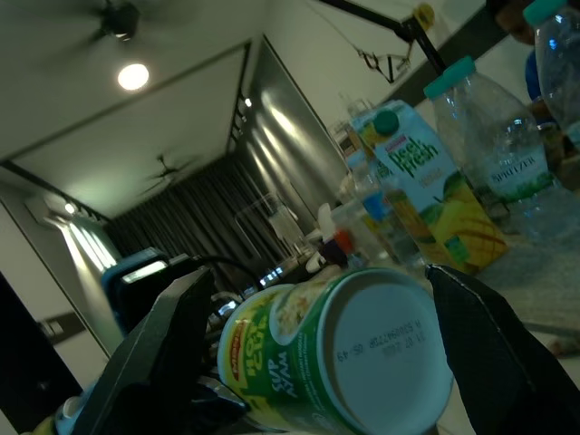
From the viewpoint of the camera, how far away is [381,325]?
116mm

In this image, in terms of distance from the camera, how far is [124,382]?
6.3cm

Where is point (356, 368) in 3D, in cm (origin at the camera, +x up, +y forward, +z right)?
(-4.7, 10.9, 2.0)

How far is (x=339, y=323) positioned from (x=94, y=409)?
7.1 centimetres

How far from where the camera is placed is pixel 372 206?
21.11 inches

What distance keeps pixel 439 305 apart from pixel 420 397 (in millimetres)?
31

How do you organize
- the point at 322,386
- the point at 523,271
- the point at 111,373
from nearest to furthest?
the point at 111,373 < the point at 322,386 < the point at 523,271

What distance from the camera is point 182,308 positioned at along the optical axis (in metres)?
0.084

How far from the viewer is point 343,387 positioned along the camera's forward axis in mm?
107

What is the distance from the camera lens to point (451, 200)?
0.392 metres

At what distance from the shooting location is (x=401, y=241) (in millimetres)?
523

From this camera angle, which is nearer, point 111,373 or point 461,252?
point 111,373

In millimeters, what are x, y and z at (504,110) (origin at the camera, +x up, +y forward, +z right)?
(100, 357, 211)

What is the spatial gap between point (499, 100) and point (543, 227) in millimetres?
132

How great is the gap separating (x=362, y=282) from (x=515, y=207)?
320mm

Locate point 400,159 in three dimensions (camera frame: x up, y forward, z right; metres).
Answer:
(0.058, 0.406, 0.122)

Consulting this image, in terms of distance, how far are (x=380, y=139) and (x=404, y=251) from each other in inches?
7.26

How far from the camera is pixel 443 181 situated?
395 millimetres

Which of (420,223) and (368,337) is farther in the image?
(420,223)

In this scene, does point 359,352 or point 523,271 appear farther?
point 523,271

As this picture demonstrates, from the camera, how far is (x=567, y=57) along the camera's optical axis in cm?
31.1

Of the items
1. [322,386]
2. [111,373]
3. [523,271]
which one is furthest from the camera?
[523,271]

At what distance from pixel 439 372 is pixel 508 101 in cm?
33.9
